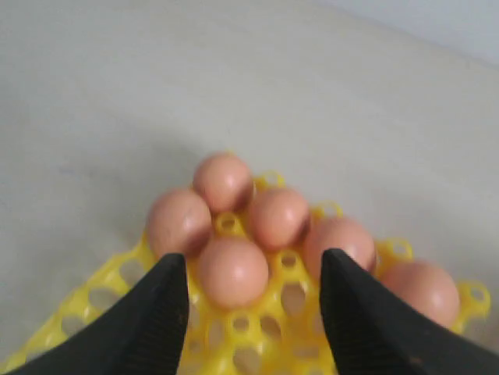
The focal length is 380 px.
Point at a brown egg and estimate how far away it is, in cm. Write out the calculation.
Position in the image: (179, 220)
Edge pixels: (147, 225), (210, 220)
Size in pixels = √((210 − 147)² + (225 − 220)²) = 63 px
Real size ≈ 3.8 cm
Depth = focal length × real size ÷ size in pixels = 380 × 3.8 ÷ 63 = 22.9 cm
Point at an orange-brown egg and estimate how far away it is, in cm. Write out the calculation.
Position in the image: (344, 233)
Edge pixels: (303, 251), (373, 239)
Size in pixels = √((373 − 303)² + (251 − 239)²) = 71 px
Real size ≈ 4.1 cm
Depth = focal length × real size ÷ size in pixels = 380 × 4.1 ÷ 71 = 21.9 cm
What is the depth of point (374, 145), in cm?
34.0
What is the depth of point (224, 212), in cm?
24.1
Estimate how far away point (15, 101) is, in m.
0.406
